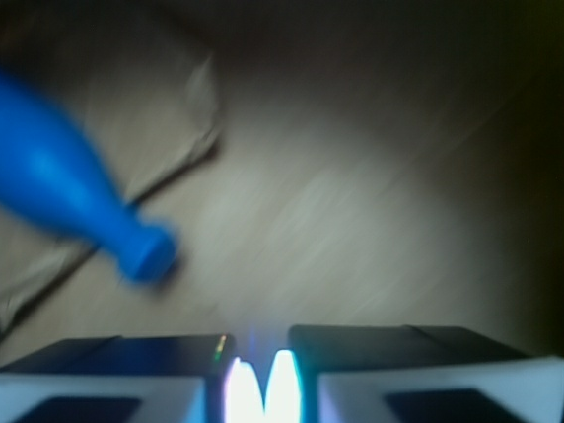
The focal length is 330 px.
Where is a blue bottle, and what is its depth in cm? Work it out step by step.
Pixel: (11, 142)
Edges: (22, 215), (81, 135)
Size in pixels = sqrt((81 - 22)^2 + (215 - 135)^2) = 99 px
Actual size: about 2.9 cm
Distance from the camera = focal length * actual size / size in pixels = 330 * 2.9 / 99 = 9.7 cm
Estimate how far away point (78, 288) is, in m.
0.109
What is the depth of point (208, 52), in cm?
11.5
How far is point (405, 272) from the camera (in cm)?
9.6
